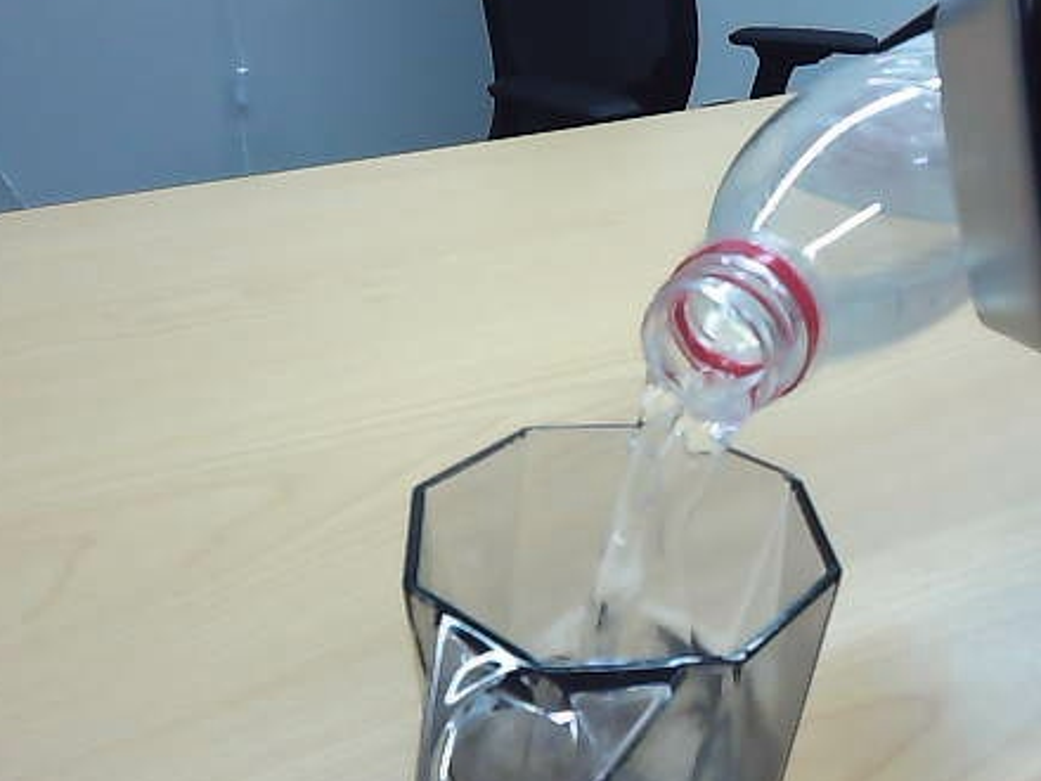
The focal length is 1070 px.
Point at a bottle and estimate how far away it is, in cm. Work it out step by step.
Pixel: (826, 256)
Edge pixels: (753, 141), (866, 346)
Apparent span = sqrt((866 - 753)**2 + (346 - 141)**2) = 234 px
Physical span ~ 4.9 cm
Distance = focal length * physical span / apparent span = 1070 * 4.9 / 234 = 22.4 cm
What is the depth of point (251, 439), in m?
0.426
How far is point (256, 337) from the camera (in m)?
0.504
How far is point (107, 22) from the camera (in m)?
1.635
